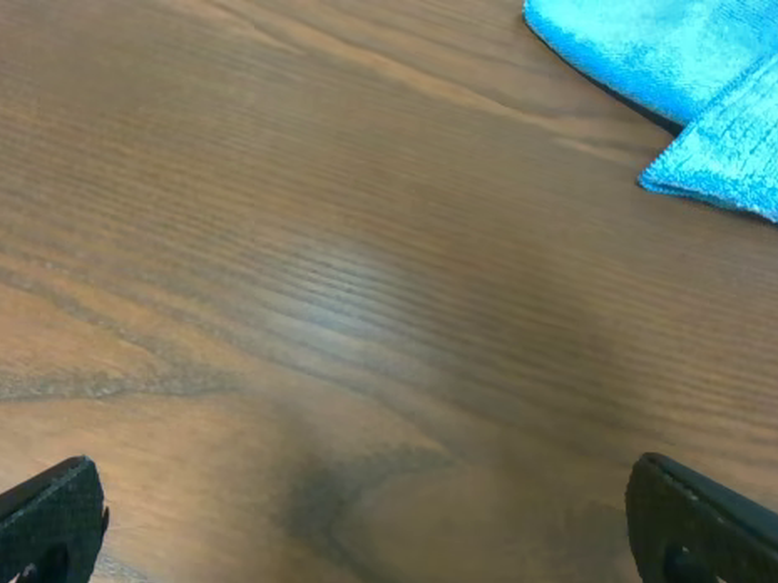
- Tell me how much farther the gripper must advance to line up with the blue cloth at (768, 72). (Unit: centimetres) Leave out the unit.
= 23.7
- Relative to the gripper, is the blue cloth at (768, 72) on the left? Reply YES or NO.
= NO.
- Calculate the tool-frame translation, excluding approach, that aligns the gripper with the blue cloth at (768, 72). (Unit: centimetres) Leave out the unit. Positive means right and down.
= [21.5, -6.2]
